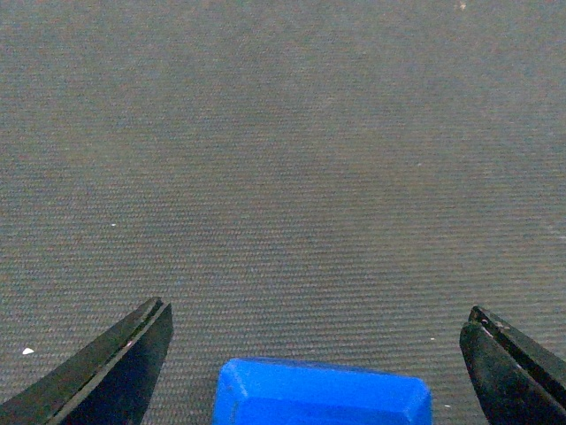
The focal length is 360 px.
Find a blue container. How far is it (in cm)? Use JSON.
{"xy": [260, 391], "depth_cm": 7.4}
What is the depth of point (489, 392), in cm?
8.6
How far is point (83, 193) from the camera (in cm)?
16.5
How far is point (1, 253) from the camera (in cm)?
15.3
